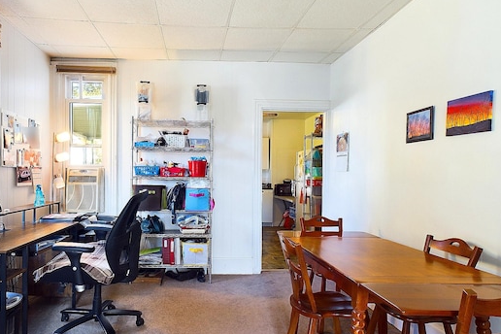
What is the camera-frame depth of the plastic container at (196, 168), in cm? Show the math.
Opposite edges: (188, 168), (207, 168)
Physical span across the view ≈ 22.5 cm
Apparent span = 207 - 188 = 19 px
Focal length ≈ 330 px
Distance from the camera = focal length × physical span / apparent span = 330 × 22.5 / 19 = 390.8 cm
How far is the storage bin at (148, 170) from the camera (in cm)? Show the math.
Opposite edges: (134, 170), (159, 170)
Physical span across the view ≈ 29.9 cm
Apparent span = 159 - 134 = 25 px
Distance from the camera = focal length × physical span / apparent span = 330 × 29.9 / 25 = 394.7 cm
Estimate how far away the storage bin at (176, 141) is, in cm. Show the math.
Opposite edges: (163, 137), (187, 139)
Physical span across the view ≈ 27.9 cm
Apparent span = √((187 - 163)² + (139 - 137)²) = 24 px
Distance from the camera = focal length × physical span / apparent span = 330 × 27.9 / 24 = 383.6 cm
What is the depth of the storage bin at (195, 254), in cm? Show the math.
Opposite edges: (182, 253), (208, 253)
Physical span across the view ≈ 29.2 cm
Apparent span = 208 - 182 = 26 px
Distance from the camera = focal length × physical span / apparent span = 330 × 29.2 / 26 = 370.6 cm
